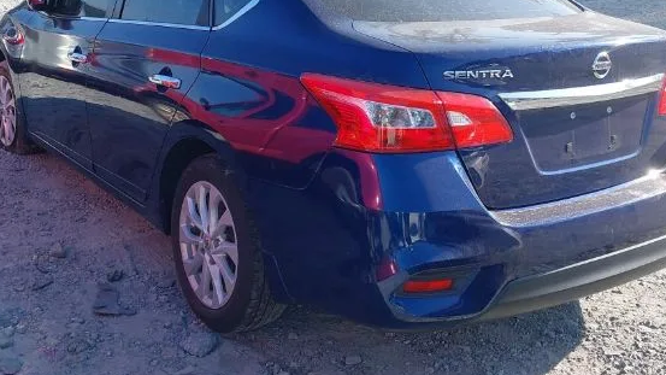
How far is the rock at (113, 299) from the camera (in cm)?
381.2
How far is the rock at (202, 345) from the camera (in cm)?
347.8
